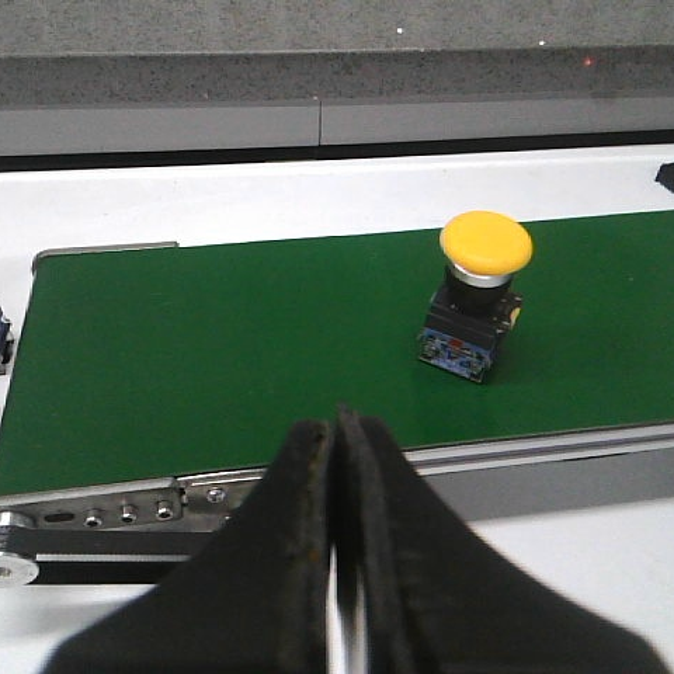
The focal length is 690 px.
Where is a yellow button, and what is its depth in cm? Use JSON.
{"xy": [485, 242], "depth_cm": 28.6}
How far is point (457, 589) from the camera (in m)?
0.067
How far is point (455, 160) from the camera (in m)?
0.585
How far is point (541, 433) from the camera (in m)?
0.309
